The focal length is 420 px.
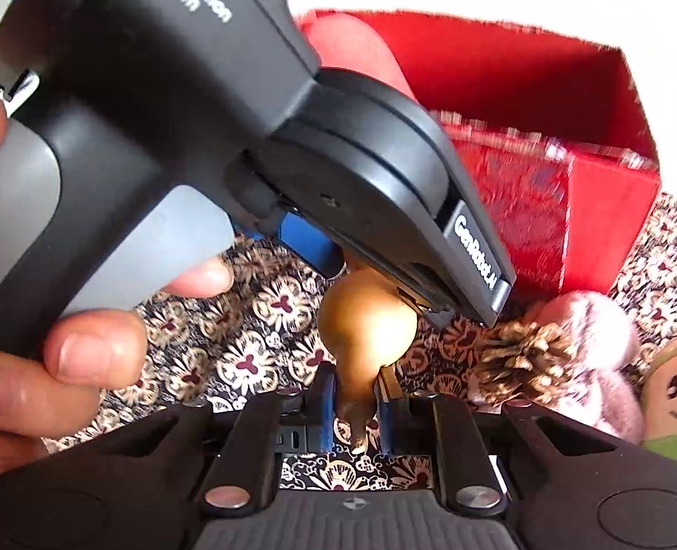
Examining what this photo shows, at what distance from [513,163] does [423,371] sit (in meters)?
0.14

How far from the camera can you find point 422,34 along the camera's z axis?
1.156 ft

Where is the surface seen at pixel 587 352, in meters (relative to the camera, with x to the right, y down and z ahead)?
(0.134, 0.043, 0.200)

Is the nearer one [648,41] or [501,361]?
[501,361]

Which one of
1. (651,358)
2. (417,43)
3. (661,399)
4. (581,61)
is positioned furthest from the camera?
(417,43)

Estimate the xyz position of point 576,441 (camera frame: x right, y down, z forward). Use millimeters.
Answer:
(46, 33, 69)

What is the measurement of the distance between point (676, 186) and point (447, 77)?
0.888 feet

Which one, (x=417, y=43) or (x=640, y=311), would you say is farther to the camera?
(x=417, y=43)

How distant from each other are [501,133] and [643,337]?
0.19 metres

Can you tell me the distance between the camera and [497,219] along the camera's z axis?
0.753 ft

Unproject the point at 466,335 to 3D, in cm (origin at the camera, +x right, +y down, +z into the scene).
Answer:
(8.5, 4.1, 27.4)

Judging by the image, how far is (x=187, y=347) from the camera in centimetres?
30.1

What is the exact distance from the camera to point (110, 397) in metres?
0.28

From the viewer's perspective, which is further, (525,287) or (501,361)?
(525,287)

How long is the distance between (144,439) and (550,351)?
7.21 inches

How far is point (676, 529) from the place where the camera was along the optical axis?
3.8cm

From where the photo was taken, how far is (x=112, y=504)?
0.05 metres

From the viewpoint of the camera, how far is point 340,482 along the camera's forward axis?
23.0cm

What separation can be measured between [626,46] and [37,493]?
44.7cm

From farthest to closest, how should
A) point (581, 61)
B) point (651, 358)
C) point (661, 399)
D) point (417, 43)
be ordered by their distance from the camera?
1. point (417, 43)
2. point (581, 61)
3. point (651, 358)
4. point (661, 399)

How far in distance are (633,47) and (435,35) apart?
0.19 meters

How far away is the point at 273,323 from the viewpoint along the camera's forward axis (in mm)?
304

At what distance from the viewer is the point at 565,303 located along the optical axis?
0.22 meters
